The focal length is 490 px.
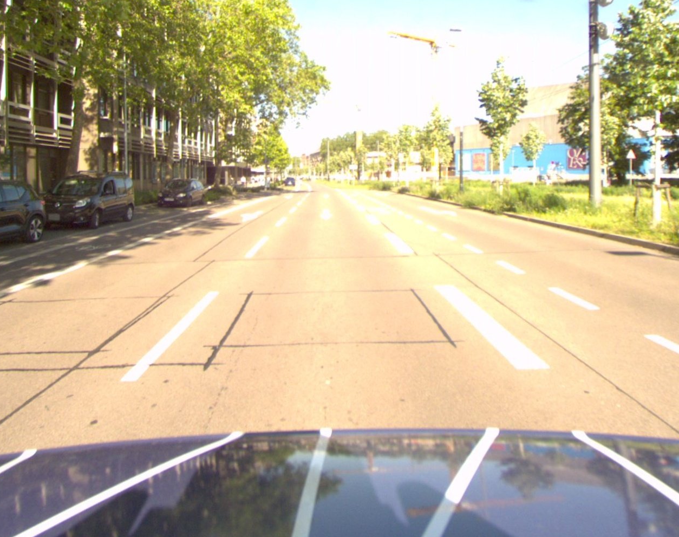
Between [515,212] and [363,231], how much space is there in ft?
19.5

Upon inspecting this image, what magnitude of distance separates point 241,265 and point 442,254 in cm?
402

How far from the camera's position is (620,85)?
1116 centimetres

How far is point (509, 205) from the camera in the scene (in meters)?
17.0

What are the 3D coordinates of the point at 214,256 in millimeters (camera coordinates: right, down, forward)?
(-2691, -287, 10594)

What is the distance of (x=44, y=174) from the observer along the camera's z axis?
3093 cm

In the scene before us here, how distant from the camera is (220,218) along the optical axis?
19.7 metres

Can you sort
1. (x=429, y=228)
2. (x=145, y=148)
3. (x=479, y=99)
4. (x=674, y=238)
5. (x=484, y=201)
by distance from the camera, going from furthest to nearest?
(x=145, y=148) → (x=479, y=99) → (x=484, y=201) → (x=429, y=228) → (x=674, y=238)

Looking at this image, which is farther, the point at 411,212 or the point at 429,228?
the point at 411,212

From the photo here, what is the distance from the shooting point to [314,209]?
77.2 feet

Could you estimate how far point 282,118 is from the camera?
126 ft

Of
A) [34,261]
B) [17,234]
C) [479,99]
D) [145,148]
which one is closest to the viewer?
[34,261]

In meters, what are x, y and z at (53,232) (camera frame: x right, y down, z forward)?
(-9.04, -1.17, 15.32)

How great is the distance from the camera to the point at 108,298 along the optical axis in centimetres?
723

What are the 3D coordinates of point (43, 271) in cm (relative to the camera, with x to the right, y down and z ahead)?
(-574, 3, 953)

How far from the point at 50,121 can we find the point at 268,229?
879 inches

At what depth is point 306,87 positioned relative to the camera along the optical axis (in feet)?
121

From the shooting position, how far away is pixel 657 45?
10.3m

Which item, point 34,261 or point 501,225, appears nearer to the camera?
point 34,261

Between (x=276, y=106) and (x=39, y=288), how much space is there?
127 ft

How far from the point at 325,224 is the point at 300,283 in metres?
9.08

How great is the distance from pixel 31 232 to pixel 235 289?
7889 mm

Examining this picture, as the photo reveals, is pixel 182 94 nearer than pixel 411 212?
No
